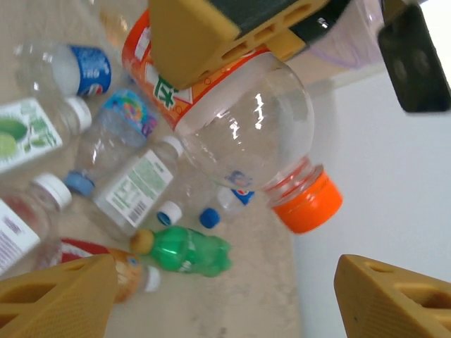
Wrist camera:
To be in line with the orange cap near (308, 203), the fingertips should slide 3.5 cm to the right.
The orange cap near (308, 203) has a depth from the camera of 11.8 cm.
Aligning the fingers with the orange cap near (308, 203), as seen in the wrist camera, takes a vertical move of 0.6 cm up.
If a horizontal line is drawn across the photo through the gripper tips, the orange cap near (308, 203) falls above it.
